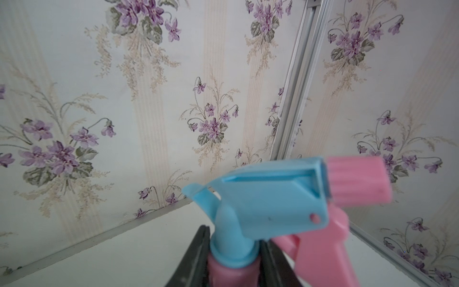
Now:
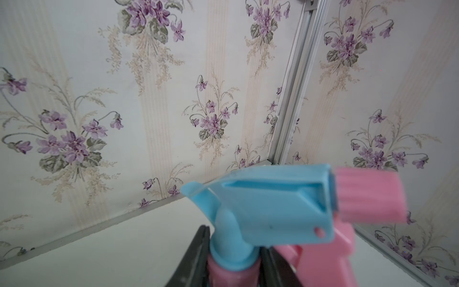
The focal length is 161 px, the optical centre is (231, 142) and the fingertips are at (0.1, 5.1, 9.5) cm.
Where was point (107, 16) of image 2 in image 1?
[95, 15]
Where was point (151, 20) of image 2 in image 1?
[143, 18]
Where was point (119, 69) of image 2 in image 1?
[109, 72]
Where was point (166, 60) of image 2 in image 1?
[160, 61]
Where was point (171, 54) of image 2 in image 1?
[166, 55]
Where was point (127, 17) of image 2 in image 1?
[117, 16]
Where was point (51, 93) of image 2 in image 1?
[34, 101]
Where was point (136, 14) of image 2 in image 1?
[127, 12]
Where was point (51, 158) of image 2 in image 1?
[37, 171]
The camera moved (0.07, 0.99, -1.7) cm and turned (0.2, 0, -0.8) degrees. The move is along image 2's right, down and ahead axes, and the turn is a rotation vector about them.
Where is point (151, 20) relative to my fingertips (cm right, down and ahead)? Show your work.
Match in image 1: (143, 18)
Lens distortion: small
Corrected for the turn = (143, 18) rotated by (-0.2, 0, 0.8) degrees = (145, 18)
Disparity in x = 145 − 151 = -6 px, too small to triangulate
Depth by eye ≈ 21.9 cm
Right of the camera ≈ -10.9 cm
Down from the camera ≈ -15.5 cm
From the fingertips = (right, down, depth) − fingertips = (-10.9, -15.5, 21.9) − (0.1, 5.1, 9.5) = (-11.0, -20.6, 12.4) cm
Is that point where the fingertips would close? no
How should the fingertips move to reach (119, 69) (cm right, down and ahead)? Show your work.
Match in image 1: (109, 72)
Lens distortion: small
Corrected for the turn = (109, 72) rotated by (-0.2, 0, 0.8) degrees = (110, 71)
Disparity in x = 110 − 119 = -9 px, too small to triangulate
Depth by eye ≈ 21.9 cm
Right of the camera ≈ -15.2 cm
Down from the camera ≈ -9.3 cm
From the fingertips = (right, down, depth) − fingertips = (-15.2, -9.3, 21.9) − (0.1, 5.1, 9.5) = (-15.3, -14.4, 12.4) cm
Is that point where the fingertips would close? no
